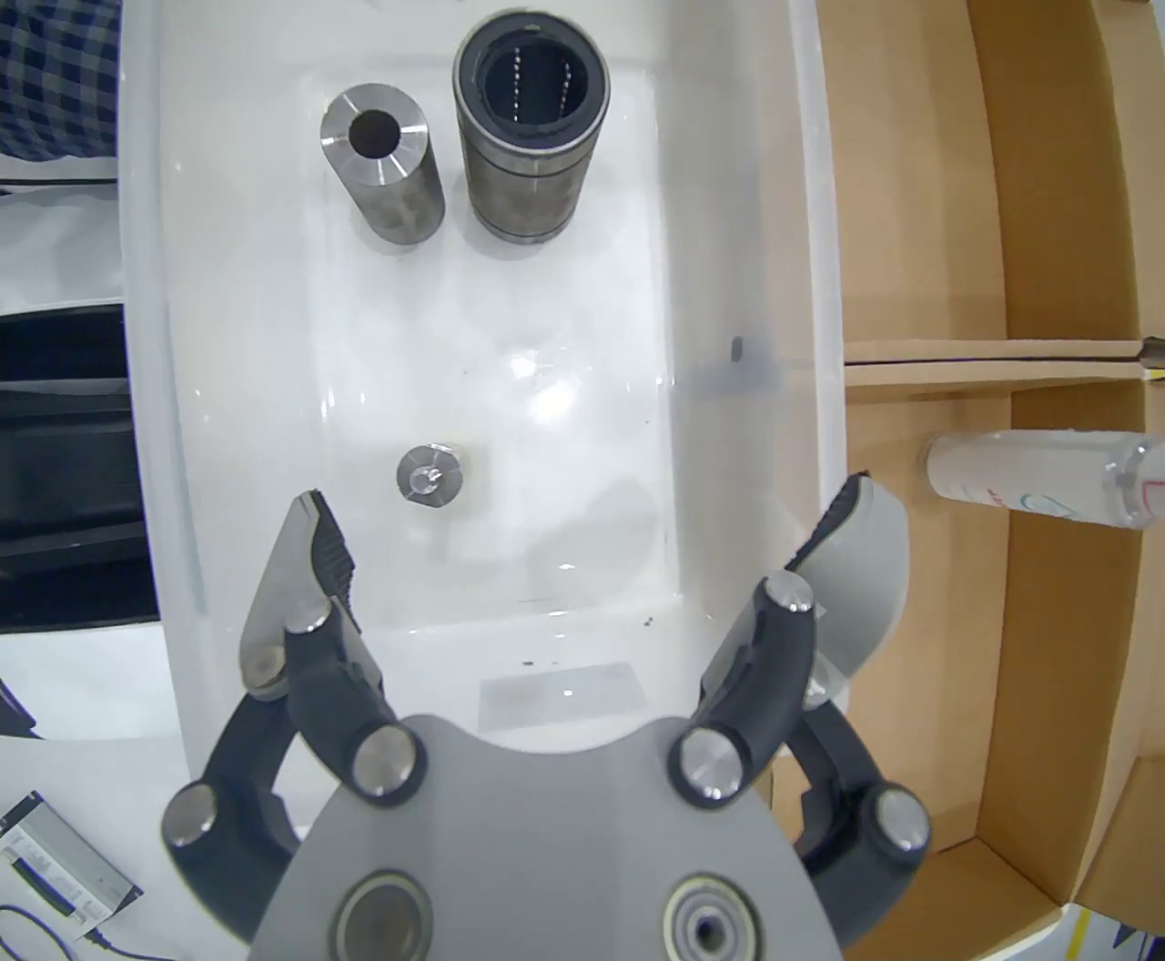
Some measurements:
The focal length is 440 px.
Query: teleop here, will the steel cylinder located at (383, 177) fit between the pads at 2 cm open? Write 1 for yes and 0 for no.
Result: 0
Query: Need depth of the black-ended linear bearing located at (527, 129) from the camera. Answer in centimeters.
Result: 13.7
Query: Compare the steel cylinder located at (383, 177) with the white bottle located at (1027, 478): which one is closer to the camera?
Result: steel cylinder
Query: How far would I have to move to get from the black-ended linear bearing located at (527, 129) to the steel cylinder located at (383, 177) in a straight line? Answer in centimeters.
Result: 5.5
